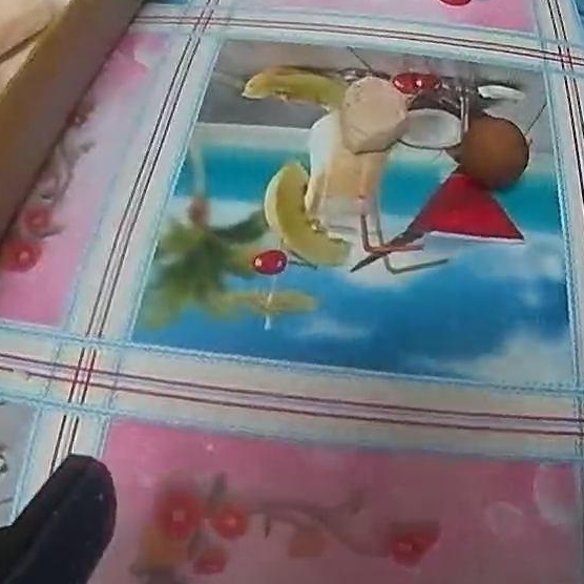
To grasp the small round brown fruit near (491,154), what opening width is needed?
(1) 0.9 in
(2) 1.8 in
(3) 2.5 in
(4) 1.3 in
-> (1) 0.9 in
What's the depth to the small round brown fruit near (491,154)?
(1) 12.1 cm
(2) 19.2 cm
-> (2) 19.2 cm
